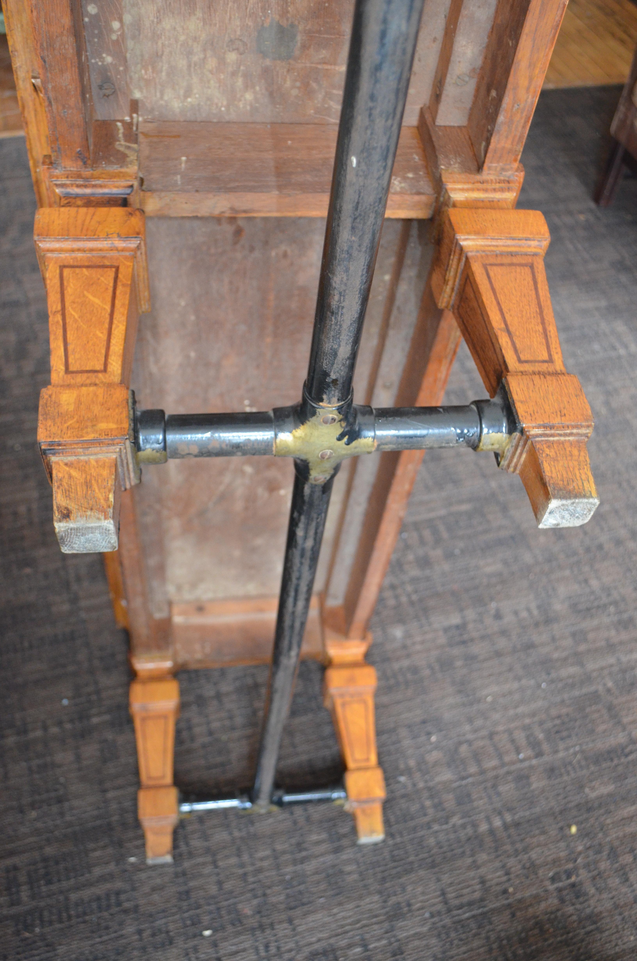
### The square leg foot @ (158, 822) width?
0.07 m.

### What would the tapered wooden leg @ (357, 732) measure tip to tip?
0.38 m.

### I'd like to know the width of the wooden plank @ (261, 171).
0.10 m.

